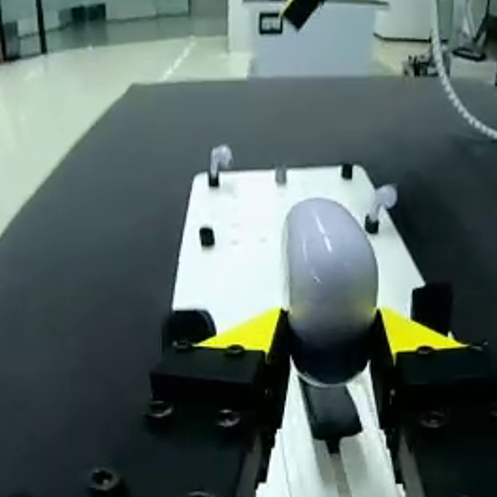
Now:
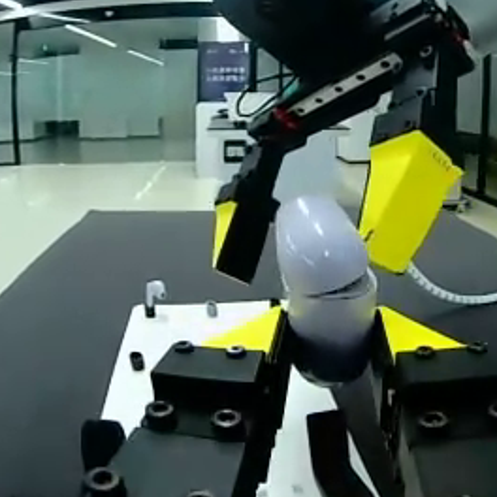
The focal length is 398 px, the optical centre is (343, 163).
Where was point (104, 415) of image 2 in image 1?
[176, 304]
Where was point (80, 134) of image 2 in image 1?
[107, 17]
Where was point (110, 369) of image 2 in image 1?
[176, 249]
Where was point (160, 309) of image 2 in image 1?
[226, 178]
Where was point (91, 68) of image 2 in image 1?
out of view
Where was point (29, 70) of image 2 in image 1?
out of view
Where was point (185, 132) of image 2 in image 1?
[216, 7]
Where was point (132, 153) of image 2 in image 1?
[161, 29]
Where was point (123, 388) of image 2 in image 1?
[194, 270]
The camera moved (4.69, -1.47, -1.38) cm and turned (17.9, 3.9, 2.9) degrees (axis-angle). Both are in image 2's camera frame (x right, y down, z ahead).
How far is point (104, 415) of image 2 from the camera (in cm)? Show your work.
Match in image 1: (176, 304)
Lens distortion: too large to triangulate
Depth by eye ≈ 18.5 cm
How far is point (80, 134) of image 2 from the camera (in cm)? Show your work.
Match in image 1: (107, 17)
Lens distortion: too large to triangulate
Depth by eye ≈ 425.5 cm
